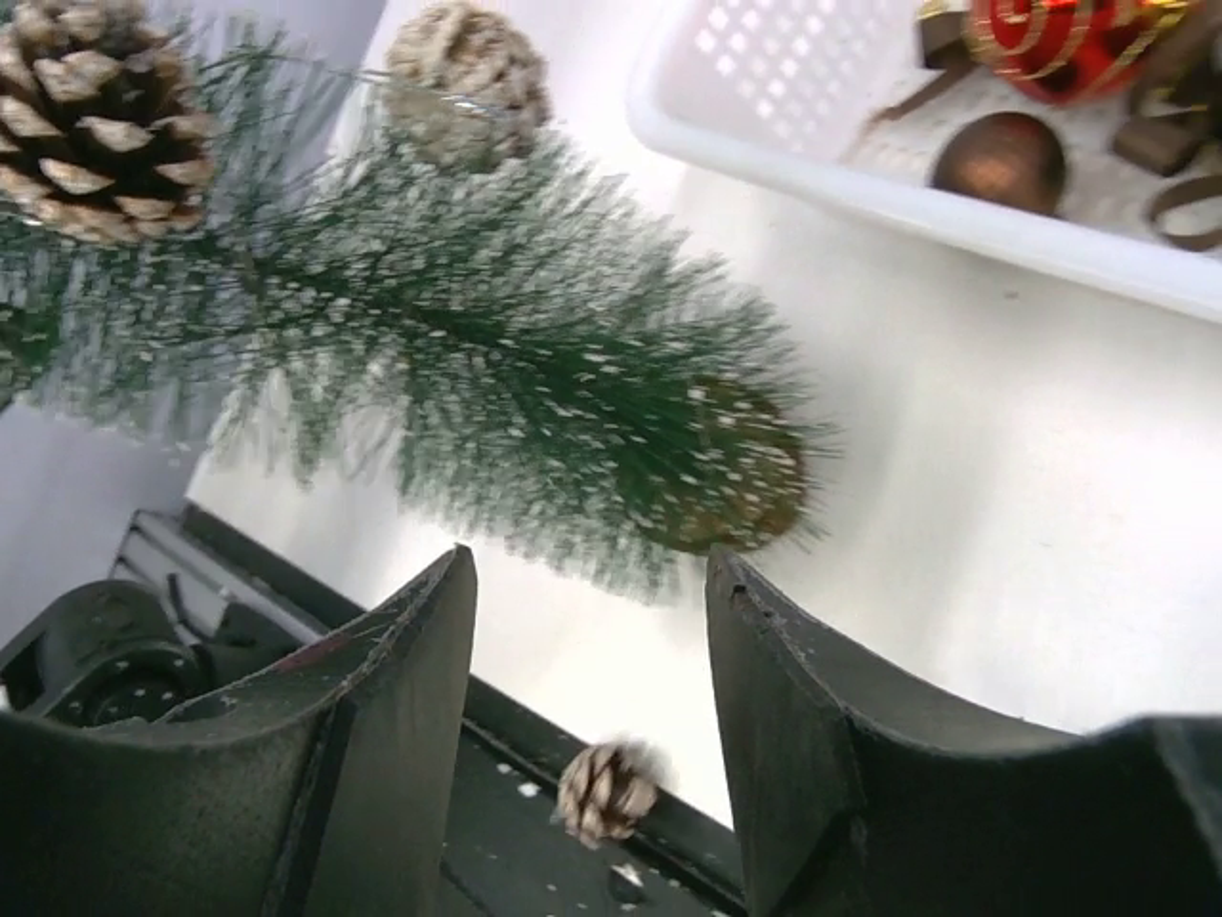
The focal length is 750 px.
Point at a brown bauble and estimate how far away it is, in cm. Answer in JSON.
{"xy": [1007, 161], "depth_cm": 25.8}
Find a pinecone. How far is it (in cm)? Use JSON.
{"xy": [608, 784], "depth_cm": 30.8}
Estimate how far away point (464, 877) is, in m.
0.36
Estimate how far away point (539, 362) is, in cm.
22.4
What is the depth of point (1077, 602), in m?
0.25
